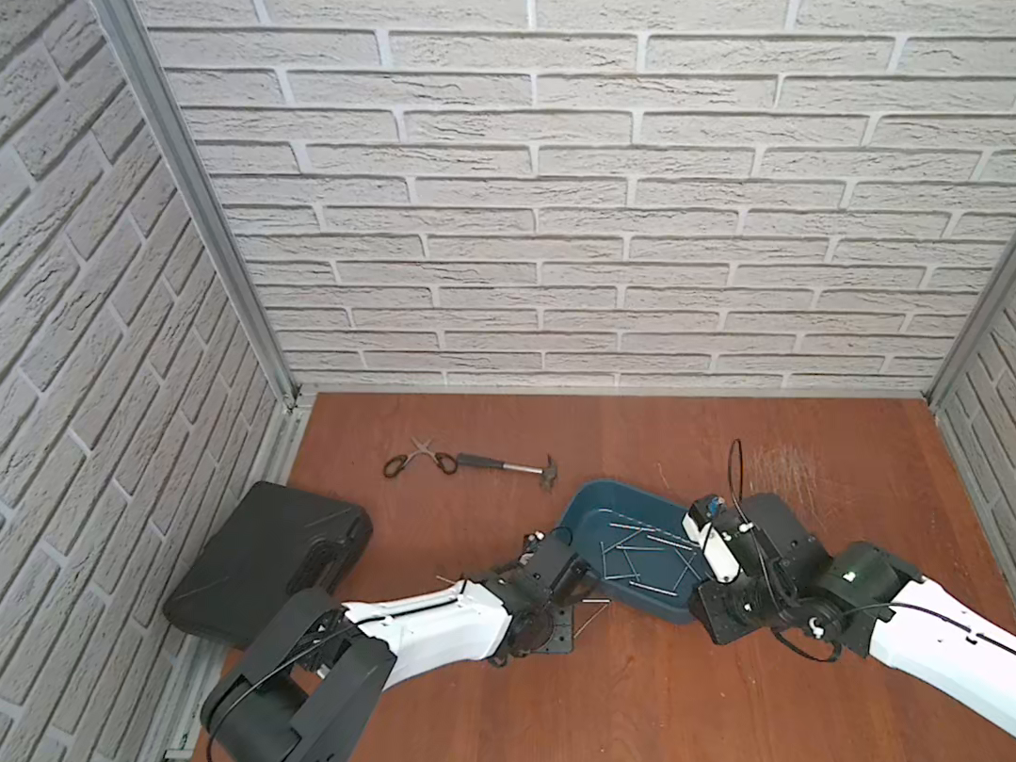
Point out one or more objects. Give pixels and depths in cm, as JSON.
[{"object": "teal plastic storage box", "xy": [643, 549], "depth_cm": 102.2}, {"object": "black plastic tool case", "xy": [277, 541], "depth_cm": 96.5}, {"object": "black-handled scissors", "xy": [395, 466], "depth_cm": 112.0}, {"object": "small black-handled hammer", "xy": [548, 473], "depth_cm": 110.3}]
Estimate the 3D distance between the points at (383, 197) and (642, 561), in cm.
64.7
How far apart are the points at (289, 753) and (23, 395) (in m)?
0.483
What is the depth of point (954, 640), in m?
0.496
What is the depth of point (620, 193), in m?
0.979
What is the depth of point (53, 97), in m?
0.703
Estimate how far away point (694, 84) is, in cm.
86.1
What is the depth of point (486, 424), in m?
1.190
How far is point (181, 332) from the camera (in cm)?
94.2
